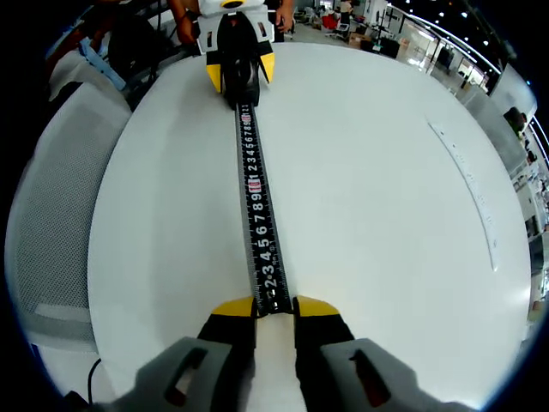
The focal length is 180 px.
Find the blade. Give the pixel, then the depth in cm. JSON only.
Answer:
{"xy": [255, 197], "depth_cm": 14.0}

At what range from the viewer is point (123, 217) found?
0.153m

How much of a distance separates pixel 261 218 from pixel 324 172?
8.4cm

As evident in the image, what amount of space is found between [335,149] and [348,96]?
0.467 feet

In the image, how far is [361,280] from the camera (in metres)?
0.133

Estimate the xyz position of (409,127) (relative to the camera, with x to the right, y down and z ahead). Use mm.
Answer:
(219, -141, 218)

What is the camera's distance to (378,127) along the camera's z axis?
0.208 meters

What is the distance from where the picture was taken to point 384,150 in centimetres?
19.0

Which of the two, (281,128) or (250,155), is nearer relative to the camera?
(250,155)

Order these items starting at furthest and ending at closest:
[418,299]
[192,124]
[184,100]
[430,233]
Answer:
[184,100]
[192,124]
[430,233]
[418,299]

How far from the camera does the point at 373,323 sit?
11.7 centimetres

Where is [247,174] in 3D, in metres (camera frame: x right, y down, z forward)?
(-0.026, -0.032, 0.150)

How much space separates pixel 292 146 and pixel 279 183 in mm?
50

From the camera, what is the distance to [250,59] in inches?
6.55

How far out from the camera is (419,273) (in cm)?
13.2

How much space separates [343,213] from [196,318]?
0.516 feet

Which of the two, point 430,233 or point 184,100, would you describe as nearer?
point 430,233

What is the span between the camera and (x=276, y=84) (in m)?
0.247
